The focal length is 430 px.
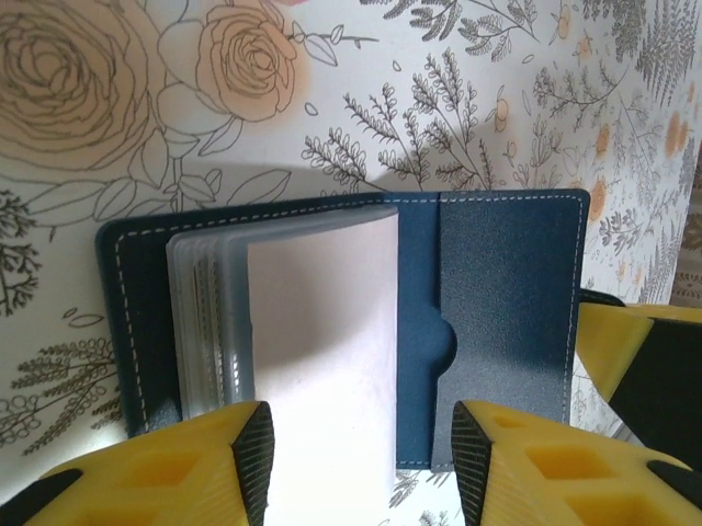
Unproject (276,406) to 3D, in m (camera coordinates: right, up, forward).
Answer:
(-0.018, -0.033, 0.100)

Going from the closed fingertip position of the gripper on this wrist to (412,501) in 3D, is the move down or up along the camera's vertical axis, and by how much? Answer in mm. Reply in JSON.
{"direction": "down", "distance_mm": 74}

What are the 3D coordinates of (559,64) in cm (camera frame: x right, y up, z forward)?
(10.2, 10.0, 21.1)

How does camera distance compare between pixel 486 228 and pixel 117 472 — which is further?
pixel 486 228

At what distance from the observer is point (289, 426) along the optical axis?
103 millimetres

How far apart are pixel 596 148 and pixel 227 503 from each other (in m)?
0.285

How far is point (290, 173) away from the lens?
117 millimetres

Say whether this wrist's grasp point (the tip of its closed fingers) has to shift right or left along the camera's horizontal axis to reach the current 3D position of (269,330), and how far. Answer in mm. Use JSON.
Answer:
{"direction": "left", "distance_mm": 21}

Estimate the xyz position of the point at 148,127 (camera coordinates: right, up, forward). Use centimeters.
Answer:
(-4.4, 2.9, 9.1)

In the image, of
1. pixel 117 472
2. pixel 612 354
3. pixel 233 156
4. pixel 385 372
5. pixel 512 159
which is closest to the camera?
pixel 117 472

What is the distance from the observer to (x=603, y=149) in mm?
274

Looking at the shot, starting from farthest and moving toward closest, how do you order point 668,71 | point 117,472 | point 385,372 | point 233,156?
point 668,71
point 385,372
point 233,156
point 117,472

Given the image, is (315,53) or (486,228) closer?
(315,53)

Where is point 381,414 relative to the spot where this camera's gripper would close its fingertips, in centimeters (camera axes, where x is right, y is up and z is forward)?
(0.6, -1.1, 3.5)

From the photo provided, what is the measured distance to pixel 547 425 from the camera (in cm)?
7.5

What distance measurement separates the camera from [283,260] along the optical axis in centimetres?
9.2

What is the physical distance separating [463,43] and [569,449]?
0.143m

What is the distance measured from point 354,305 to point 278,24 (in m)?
0.073

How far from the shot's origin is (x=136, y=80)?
0.087m

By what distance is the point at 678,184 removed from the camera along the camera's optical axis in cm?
43.5

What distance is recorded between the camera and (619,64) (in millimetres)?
264

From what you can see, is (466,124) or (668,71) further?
(668,71)

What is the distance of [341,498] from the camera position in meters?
0.123

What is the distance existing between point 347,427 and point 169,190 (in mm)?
76

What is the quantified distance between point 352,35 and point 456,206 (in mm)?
59

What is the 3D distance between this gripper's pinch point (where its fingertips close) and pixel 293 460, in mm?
26

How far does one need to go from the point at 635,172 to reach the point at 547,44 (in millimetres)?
185
